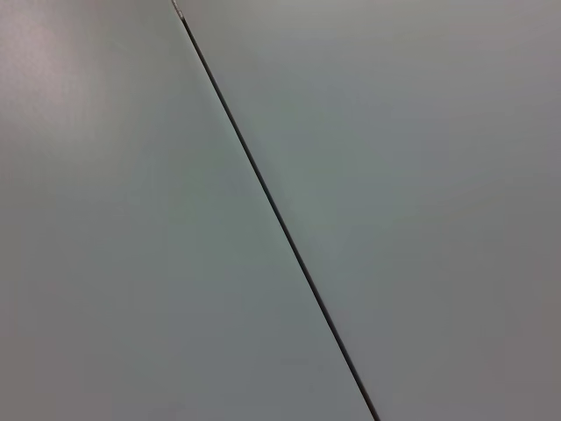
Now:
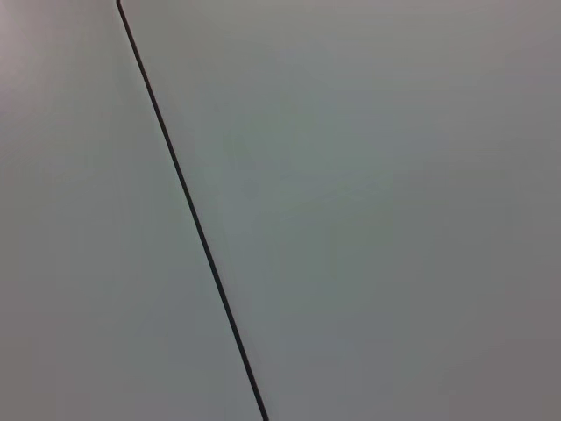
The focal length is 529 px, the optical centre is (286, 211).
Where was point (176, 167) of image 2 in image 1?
[271, 203]
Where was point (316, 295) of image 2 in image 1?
[426, 318]
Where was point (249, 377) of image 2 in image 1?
[367, 405]
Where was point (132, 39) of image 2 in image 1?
[217, 87]
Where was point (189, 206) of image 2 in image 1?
[288, 239]
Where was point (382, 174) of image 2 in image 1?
[478, 192]
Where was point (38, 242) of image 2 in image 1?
[151, 283]
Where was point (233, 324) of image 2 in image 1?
[344, 351]
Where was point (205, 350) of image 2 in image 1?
[320, 379]
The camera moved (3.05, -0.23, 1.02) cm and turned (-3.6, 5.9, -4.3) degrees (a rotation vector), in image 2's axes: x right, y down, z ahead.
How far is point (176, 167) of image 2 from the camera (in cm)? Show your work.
Same point in image 1: (271, 203)
Lens distortion: small
Without the rotation = (271, 203) rotated by (3.6, -5.9, 4.3) degrees = (218, 166)
Shift in x = 218 - 176 = 42 px
Pixels from centre = 218 - 286 = -68 px
Depth = (focal length × move right - pixels from centre × move ahead) / shift = (529 × 3.05 - (-68) × 1.02) / 42 = (1613.45 - (-69.36)) / 42 = 1682.81 / 42 = 40.1 cm
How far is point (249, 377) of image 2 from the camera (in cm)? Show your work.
Same point in image 1: (367, 405)
Lens distortion: small
Without the rotation = (367, 405) rotated by (3.6, -5.9, 4.3) degrees = (298, 370)
Shift in x = 298 - 249 = 49 px
Pixels from centre = 298 - 286 = 12 px
Depth = (focal length × move right - pixels from centre × move ahead) / shift = (529 × 3.05 - 12 × 1.02) / 49 = (1613.45 - 12.24) / 49 = 1601.21 / 49 = 32.7 cm
